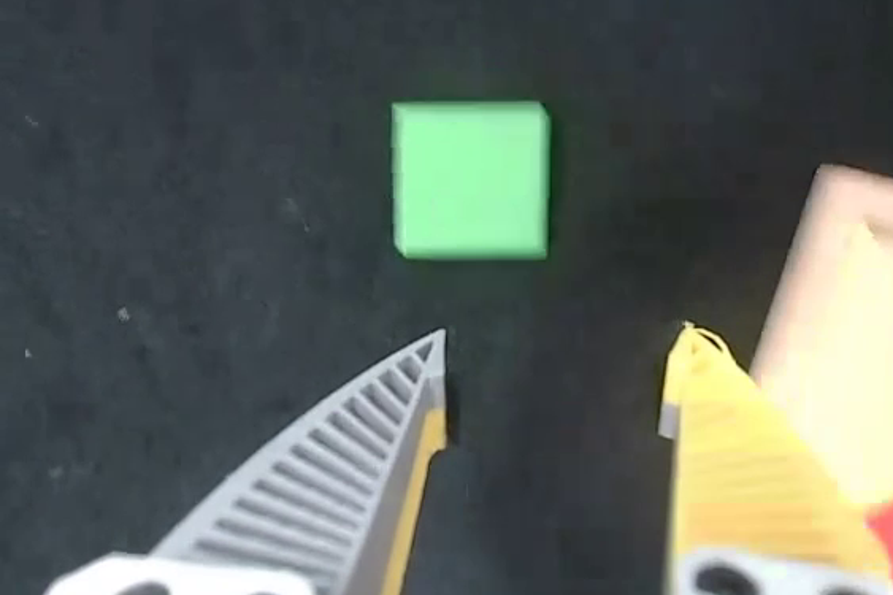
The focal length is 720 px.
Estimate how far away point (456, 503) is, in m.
0.192
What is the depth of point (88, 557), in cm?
19.5
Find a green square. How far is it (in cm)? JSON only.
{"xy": [471, 180], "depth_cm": 16.9}
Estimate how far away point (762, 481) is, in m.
0.093
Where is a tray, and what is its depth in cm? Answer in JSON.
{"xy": [801, 265], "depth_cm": 17.8}
